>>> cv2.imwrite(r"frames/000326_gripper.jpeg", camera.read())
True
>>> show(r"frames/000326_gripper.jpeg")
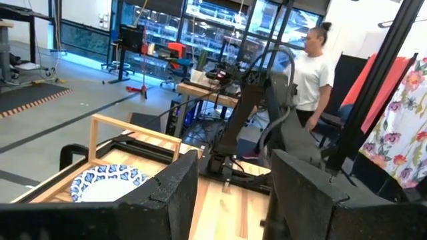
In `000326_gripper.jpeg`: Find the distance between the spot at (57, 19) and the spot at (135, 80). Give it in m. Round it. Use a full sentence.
The spot at (57, 19) and the spot at (135, 80) sit about 2.1 metres from each other.

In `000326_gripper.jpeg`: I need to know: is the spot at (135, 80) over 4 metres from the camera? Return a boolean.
true

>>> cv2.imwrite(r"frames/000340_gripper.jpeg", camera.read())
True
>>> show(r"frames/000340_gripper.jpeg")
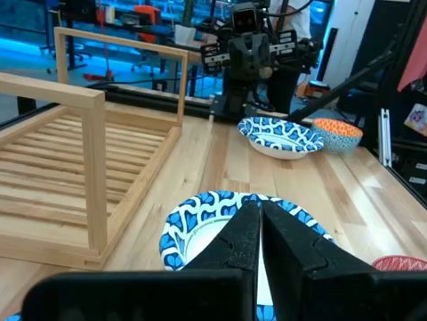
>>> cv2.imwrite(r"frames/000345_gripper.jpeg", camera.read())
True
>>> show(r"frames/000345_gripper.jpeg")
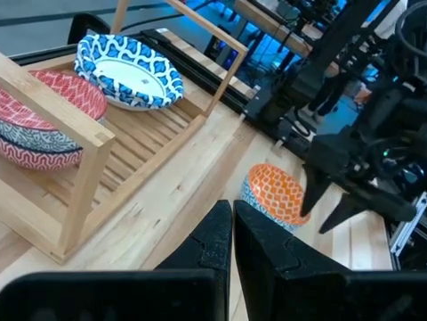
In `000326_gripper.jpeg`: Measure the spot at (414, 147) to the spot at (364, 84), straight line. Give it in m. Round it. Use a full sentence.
Between the spot at (414, 147) and the spot at (364, 84), the distance is 2.8 metres.

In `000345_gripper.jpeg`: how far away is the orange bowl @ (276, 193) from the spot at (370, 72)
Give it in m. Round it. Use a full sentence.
The Euclidean distance from the spot at (370, 72) to the orange bowl @ (276, 193) measures 2.3 metres.

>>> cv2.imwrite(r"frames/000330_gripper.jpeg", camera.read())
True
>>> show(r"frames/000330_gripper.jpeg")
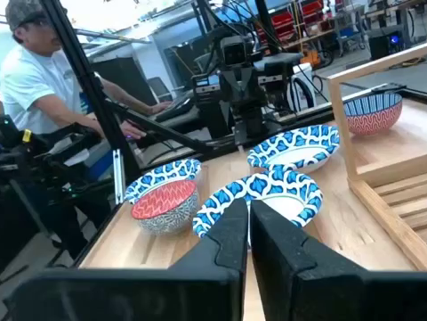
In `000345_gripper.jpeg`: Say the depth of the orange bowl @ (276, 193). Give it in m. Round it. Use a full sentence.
Looking through the camera, the orange bowl @ (276, 193) is about 0.5 metres away.

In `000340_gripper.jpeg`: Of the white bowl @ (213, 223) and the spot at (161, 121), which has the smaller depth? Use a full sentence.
Depth-wise, of the white bowl @ (213, 223) and the spot at (161, 121), the nearer is the white bowl @ (213, 223).

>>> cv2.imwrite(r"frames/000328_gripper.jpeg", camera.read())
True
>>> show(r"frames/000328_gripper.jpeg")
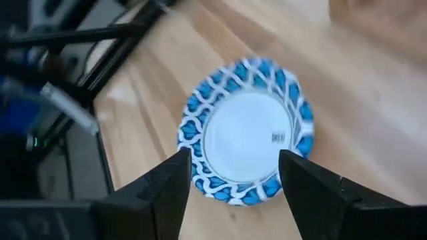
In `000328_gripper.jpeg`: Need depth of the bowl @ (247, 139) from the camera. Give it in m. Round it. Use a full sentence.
The z-distance from the camera to the bowl @ (247, 139) is 0.3 metres.

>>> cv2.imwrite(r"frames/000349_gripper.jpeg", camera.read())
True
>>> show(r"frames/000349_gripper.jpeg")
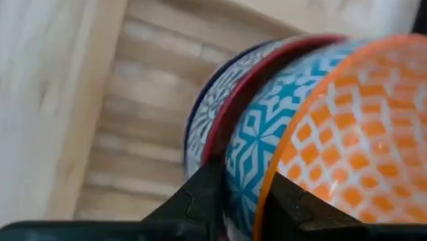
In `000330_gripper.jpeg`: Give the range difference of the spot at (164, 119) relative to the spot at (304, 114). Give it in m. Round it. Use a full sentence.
The front-to-back separation from the spot at (304, 114) back to the spot at (164, 119) is 0.5 metres.

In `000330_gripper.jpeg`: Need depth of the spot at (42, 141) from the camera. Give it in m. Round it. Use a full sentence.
The spot at (42, 141) has a depth from the camera of 0.8 metres.

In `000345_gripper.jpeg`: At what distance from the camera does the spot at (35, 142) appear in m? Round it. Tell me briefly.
The depth at the spot at (35, 142) is 0.3 metres.

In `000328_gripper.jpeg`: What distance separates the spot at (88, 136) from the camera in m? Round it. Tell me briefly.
The spot at (88, 136) is at a depth of 0.5 metres.

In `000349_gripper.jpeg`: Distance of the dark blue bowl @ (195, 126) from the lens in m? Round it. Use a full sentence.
The camera sees the dark blue bowl @ (195, 126) at a depth of 0.1 metres.

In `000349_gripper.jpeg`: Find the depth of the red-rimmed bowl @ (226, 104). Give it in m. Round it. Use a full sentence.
The distance between the lens and the red-rimmed bowl @ (226, 104) is 0.1 metres.

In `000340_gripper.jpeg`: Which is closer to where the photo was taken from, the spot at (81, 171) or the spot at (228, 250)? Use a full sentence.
Looking at the spot at (81, 171) and the spot at (228, 250), what sits nearer the lens is the spot at (228, 250).

